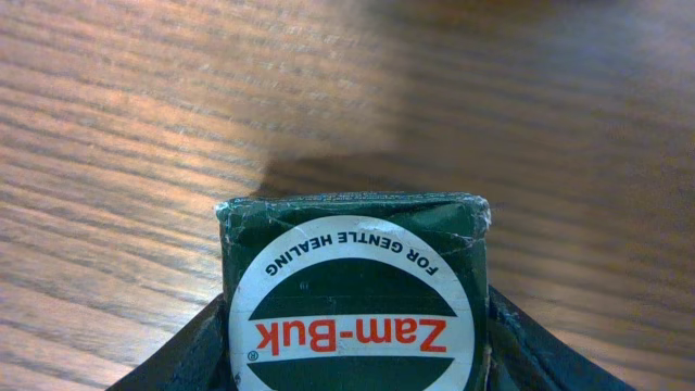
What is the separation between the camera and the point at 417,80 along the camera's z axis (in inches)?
4.34

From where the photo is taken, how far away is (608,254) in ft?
0.360

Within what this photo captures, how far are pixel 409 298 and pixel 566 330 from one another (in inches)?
2.78

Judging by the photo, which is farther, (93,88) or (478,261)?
(93,88)

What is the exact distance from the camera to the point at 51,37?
0.356ft

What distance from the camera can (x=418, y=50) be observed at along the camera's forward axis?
110 mm

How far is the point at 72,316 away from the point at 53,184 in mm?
41

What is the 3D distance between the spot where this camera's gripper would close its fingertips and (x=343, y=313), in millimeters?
26

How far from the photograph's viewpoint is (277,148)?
10.9 centimetres

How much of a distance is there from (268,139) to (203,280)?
0.047 m

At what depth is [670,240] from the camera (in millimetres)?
110

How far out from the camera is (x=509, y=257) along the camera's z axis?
10.9 cm

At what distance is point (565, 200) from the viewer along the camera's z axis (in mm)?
110

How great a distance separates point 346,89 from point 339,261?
0.060 m

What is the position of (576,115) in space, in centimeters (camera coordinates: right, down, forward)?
(7.3, -2.5, 11.1)

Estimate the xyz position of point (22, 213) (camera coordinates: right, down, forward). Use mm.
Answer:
(-98, 6, 107)

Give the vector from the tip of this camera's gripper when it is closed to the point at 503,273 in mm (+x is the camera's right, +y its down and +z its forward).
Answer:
(49, -10, 14)

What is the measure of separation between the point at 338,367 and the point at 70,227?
9.4 centimetres

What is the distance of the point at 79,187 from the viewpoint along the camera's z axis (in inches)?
4.22

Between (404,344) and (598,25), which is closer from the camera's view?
(404,344)

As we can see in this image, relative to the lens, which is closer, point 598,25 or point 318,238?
point 318,238

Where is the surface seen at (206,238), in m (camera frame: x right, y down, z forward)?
(-0.042, 0.014, 0.107)

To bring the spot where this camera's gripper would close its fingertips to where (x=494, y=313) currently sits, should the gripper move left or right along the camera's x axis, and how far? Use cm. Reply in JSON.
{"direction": "right", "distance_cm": 3.2}

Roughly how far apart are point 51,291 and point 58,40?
0.077m
